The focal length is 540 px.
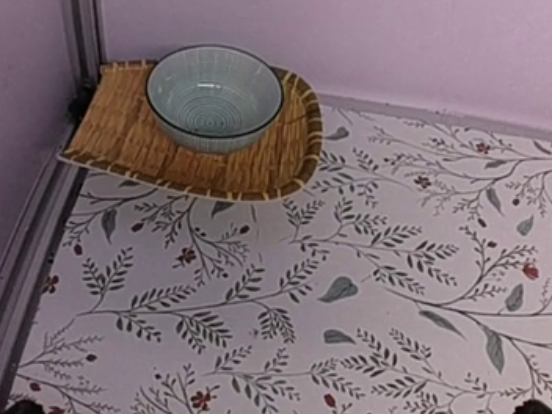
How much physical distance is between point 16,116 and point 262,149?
21.6 cm

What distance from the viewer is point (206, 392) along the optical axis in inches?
13.31

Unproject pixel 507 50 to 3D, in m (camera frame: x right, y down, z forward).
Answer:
(0.235, -0.155, 0.491)

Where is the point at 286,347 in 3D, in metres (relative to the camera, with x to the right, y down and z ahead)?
(0.007, 0.098, 0.365)

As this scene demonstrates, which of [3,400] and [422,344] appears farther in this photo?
[422,344]

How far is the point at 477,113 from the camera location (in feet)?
1.811

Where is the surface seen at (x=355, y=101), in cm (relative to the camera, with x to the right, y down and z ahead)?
(8.1, -10.7, 53.3)

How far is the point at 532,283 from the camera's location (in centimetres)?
41.7

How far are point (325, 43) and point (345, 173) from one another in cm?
13.6

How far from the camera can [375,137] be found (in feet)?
1.651

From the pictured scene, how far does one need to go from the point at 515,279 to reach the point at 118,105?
1.237ft

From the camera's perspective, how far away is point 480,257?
429 millimetres

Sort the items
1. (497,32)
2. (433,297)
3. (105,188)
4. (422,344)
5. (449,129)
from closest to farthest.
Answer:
(422,344), (433,297), (105,188), (497,32), (449,129)

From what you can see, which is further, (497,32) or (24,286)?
(497,32)

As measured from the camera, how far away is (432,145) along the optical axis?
1.662ft

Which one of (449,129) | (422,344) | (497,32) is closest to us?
(422,344)

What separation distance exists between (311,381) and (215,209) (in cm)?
15.9

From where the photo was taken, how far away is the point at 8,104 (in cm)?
39.5

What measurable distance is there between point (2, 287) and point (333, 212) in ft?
0.925

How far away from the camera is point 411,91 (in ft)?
1.787

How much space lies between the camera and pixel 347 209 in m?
0.445

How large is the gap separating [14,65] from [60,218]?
0.133m

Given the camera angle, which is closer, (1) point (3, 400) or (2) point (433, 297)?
(1) point (3, 400)
